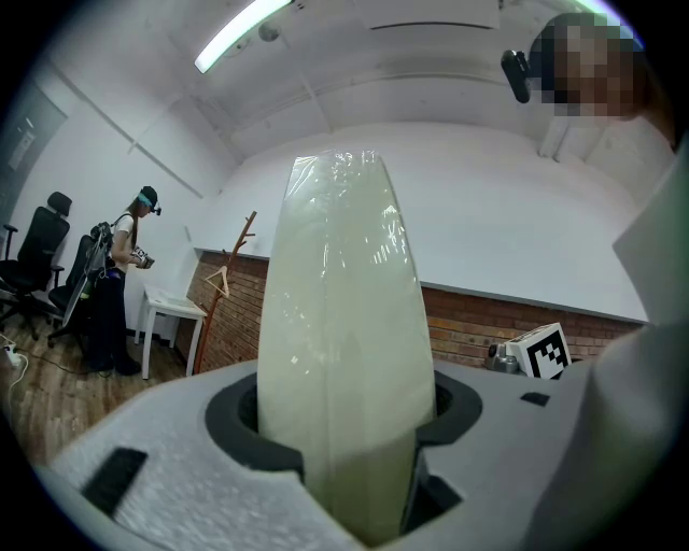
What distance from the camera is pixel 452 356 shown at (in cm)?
67.7

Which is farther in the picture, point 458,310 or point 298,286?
point 458,310

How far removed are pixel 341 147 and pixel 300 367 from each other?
1.80 meters

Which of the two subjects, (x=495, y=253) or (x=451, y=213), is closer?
(x=495, y=253)

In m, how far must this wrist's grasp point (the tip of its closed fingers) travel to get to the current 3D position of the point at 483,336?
0.93

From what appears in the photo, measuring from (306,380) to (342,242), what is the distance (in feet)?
0.24

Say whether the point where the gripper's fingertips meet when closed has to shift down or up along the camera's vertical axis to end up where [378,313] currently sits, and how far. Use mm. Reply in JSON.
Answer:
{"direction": "up", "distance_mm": 34}

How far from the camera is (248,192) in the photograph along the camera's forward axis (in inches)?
64.19

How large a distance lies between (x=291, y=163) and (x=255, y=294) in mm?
1435

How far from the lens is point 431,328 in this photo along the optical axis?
0.76 meters

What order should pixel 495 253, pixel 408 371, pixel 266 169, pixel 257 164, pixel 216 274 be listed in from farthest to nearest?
1. pixel 257 164
2. pixel 266 169
3. pixel 216 274
4. pixel 495 253
5. pixel 408 371

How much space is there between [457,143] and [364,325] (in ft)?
5.53

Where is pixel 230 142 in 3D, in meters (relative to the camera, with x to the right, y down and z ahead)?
(-1.850, -2.146, 1.889)

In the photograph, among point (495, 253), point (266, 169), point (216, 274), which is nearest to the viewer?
point (495, 253)

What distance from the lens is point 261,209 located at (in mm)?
1378

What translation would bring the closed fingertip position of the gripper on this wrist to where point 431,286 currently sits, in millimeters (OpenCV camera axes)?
(425, 12, 644)

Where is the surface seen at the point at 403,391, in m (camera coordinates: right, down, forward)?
(0.026, 0.053, 0.061)

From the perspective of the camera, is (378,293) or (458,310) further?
(458,310)

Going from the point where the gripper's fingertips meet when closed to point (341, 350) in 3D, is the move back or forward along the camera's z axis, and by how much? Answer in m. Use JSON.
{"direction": "back", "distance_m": 0.040}

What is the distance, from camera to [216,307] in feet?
4.45

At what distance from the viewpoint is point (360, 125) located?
1.45m

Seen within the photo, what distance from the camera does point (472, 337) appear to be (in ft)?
2.21

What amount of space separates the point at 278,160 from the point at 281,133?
0.52 meters

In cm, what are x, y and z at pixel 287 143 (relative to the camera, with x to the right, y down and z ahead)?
(-77.9, -180.2, 182.5)

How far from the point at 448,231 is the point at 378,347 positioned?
0.92 metres

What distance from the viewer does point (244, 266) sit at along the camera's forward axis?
4.578ft

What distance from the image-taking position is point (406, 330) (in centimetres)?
7.1
